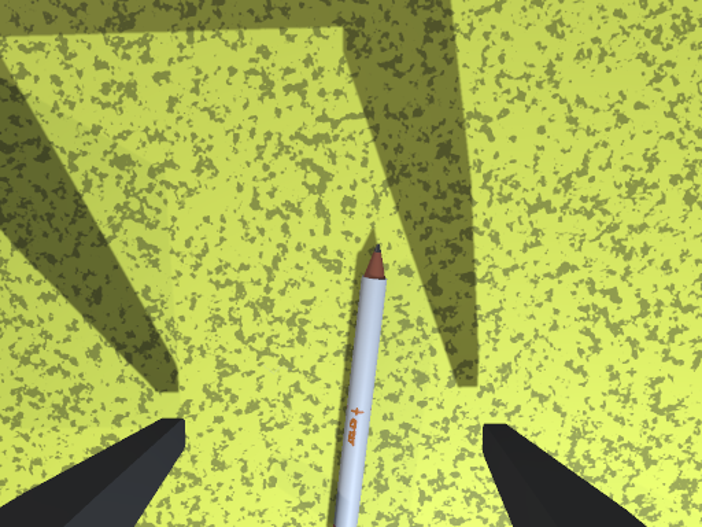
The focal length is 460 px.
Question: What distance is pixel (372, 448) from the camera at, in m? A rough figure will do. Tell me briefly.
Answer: 0.17 metres.

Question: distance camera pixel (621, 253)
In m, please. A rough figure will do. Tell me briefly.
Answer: It's roughly 0.16 metres from the lens.

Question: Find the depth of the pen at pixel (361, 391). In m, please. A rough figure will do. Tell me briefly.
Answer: About 0.16 metres.

